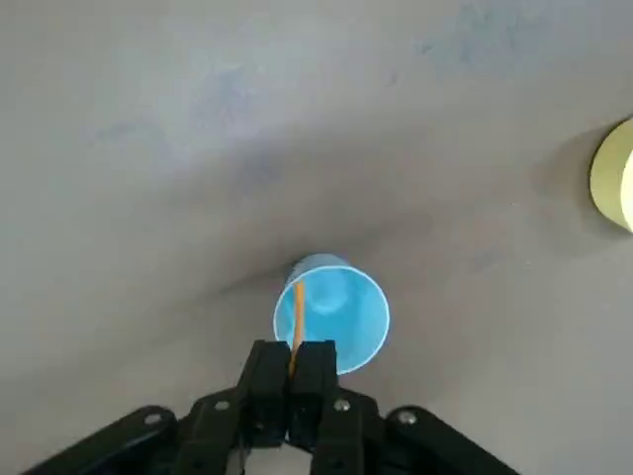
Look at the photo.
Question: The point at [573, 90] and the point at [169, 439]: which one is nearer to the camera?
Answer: point at [169, 439]

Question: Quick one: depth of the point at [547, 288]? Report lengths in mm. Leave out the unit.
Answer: 366

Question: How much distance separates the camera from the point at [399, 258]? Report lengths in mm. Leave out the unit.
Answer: 335

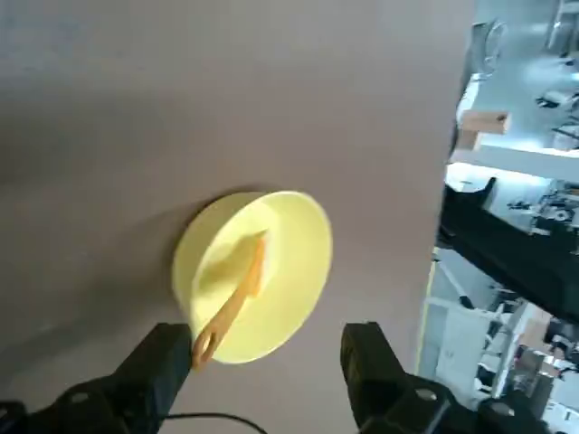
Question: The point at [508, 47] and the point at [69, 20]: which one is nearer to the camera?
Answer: point at [69, 20]

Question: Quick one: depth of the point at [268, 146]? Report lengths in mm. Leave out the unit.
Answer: 254

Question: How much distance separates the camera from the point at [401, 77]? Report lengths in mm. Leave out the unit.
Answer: 355

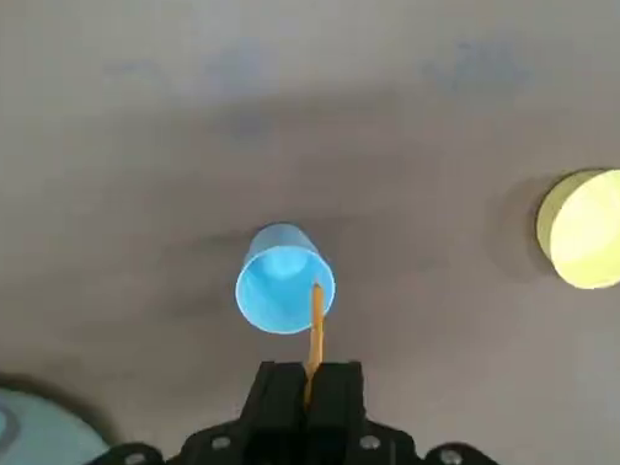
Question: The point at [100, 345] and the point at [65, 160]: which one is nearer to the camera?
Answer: point at [65, 160]

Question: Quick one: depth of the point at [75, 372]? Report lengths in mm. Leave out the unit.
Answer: 468

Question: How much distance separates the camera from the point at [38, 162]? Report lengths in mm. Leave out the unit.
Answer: 398

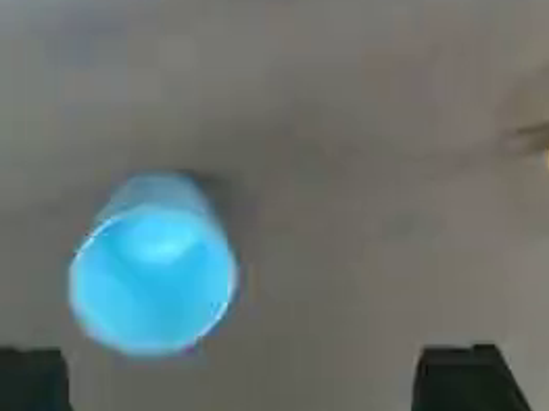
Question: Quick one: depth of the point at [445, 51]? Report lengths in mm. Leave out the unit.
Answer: 457

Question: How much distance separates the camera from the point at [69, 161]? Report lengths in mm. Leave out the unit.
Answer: 450

